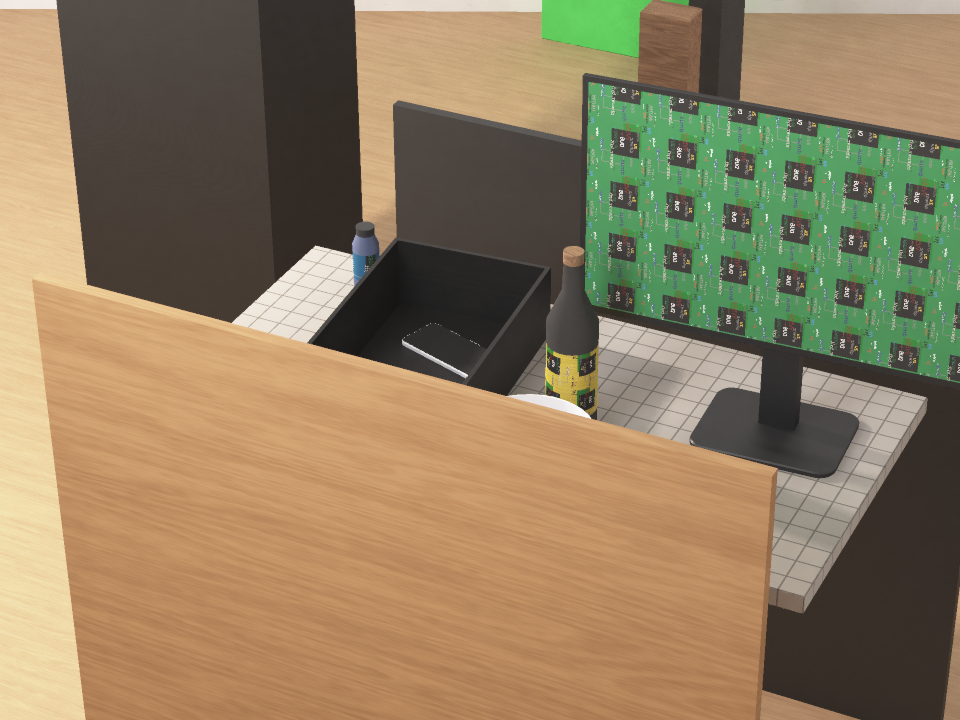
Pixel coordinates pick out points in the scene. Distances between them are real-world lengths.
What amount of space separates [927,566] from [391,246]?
111.9cm

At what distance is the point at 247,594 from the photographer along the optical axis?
11.522 feet

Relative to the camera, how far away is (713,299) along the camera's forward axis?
3.563 m

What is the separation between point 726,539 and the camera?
10.067 ft

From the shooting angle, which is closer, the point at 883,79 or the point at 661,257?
the point at 661,257

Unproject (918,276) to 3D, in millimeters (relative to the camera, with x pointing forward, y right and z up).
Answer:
(3410, 602, 115)

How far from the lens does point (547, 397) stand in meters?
3.599

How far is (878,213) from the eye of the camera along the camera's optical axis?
133.25 inches

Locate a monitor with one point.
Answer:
[773,250]

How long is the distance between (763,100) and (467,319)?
285.0 centimetres

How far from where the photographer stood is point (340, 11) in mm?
4946

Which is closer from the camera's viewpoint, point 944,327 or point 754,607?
point 754,607

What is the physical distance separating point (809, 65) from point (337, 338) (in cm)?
331.7

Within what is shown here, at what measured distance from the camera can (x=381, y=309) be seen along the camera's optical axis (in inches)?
152.99

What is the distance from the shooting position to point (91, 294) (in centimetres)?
335.7

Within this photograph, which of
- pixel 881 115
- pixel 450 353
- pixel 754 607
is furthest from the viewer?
pixel 881 115

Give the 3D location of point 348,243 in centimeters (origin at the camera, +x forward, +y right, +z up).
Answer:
(522.8, -27.7, 24.5)

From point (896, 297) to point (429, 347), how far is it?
0.767m
